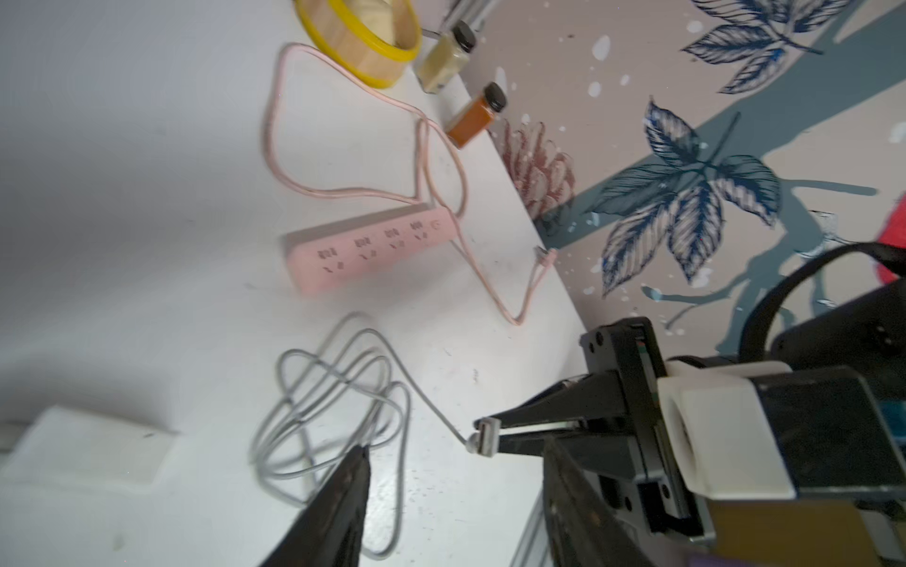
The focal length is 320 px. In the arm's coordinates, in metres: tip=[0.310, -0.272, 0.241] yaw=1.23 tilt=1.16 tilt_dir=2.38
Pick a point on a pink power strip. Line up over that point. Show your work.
Pink power strip: at (335, 253)
Going straight down, the gripper lands at: (244, 467)
Offset right in the picture ≈ 0.021 m
Offset up in the picture ≈ 0.172 m
Picture right, in the arm's axes = (cos(yaw), sin(yaw)) = (cos(1.23), sin(1.23)) = (0.334, 0.942)
Picture up, in the arm's axes = (-sin(yaw), cos(yaw)) = (-0.942, 0.334)
Move = offset right * picture right + offset up * picture up = 0.021 * (0.334, 0.942) + 0.172 * (-0.942, 0.334) = (-0.155, 0.077) m
New position = tip + move = (0.310, -0.272) + (-0.155, 0.077) = (0.155, -0.195) m
Length of the move = sqrt((-0.155)^2 + 0.077^2) = 0.173 m
Lined up already (within 0.02 m)? 0.173 >= 0.02, so no
